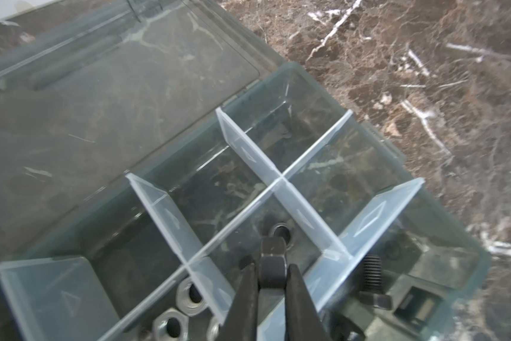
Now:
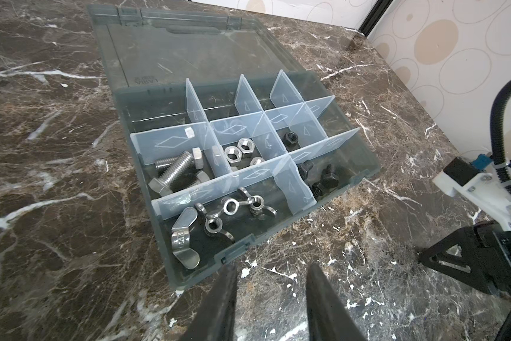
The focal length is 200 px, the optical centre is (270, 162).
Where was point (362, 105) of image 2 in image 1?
[411, 63]
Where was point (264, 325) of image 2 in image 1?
out of view
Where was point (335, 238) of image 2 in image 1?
out of view
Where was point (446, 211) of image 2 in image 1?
out of view
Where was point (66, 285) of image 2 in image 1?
out of view
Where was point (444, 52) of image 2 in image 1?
out of view
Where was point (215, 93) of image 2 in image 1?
[108, 214]
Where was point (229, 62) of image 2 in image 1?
[148, 96]
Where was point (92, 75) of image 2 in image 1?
out of view
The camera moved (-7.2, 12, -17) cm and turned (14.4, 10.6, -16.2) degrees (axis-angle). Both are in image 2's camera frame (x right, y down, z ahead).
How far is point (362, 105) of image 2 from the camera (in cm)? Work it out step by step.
In image 1: (411, 63)
Lens distortion: small, but non-square pixels can throw off triangulation
Estimated depth ≈ 45.5 cm
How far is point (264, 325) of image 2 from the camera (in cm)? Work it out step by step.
In image 1: out of view, so can't triangulate
Estimated depth ≈ 19.9 cm
